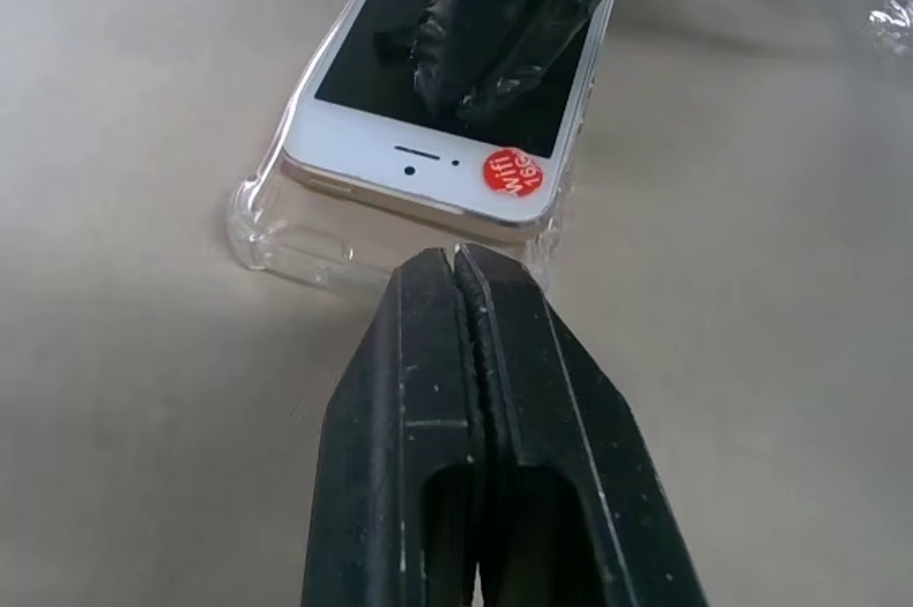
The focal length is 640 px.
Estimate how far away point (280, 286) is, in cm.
10.7
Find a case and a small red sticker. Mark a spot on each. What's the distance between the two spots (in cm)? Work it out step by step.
Case: at (289, 231), depth ≈ 11.3 cm
Small red sticker: at (510, 171), depth ≈ 11.4 cm
Gap across the image ≈ 4.0 cm
Depth gap = 11.4 - 11.3 = 0.1 cm
Total distance = sqrt(gap across the image^2 + depth gap^2) = sqrt(4.0^2 + 0.1^2) = 4.0 cm
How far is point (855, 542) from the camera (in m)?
0.094
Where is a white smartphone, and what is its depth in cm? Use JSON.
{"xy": [366, 142], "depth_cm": 11.8}
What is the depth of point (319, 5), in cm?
14.4
